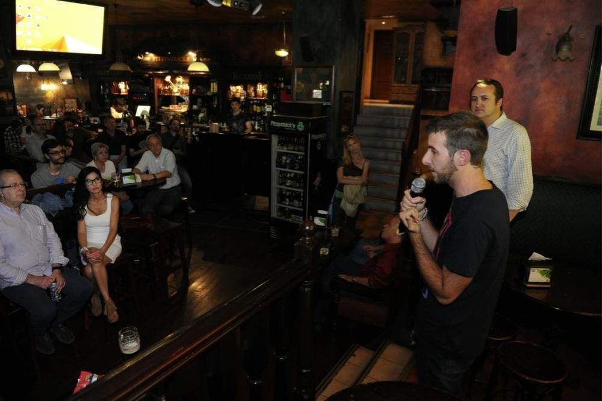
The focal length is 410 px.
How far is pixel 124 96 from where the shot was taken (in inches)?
517

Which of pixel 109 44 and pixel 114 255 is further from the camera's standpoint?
pixel 109 44

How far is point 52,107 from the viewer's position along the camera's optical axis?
13305 mm

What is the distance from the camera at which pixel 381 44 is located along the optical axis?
1224 centimetres

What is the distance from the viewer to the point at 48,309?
316cm

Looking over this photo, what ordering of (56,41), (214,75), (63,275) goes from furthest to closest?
(214,75), (56,41), (63,275)

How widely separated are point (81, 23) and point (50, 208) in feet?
9.66

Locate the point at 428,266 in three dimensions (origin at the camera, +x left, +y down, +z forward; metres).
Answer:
(-0.55, 0.28, 1.74)

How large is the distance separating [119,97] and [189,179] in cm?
776

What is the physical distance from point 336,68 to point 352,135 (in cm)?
207

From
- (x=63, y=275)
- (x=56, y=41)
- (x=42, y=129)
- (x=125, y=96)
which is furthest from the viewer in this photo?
(x=125, y=96)

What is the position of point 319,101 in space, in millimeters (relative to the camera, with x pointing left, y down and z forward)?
(-336, -1762, 7207)

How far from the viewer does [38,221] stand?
3416 millimetres

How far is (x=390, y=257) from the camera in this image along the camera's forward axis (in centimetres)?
328

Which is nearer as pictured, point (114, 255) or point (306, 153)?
point (114, 255)

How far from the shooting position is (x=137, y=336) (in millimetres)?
2322

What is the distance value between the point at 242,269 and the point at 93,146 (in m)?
2.50

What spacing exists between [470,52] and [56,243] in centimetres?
419

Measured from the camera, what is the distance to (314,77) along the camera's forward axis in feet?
23.6

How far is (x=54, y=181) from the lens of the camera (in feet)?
15.2

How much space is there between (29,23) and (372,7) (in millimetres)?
5981

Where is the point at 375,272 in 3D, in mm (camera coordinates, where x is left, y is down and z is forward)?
(-608, 581, 3295)

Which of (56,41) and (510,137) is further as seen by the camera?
(56,41)
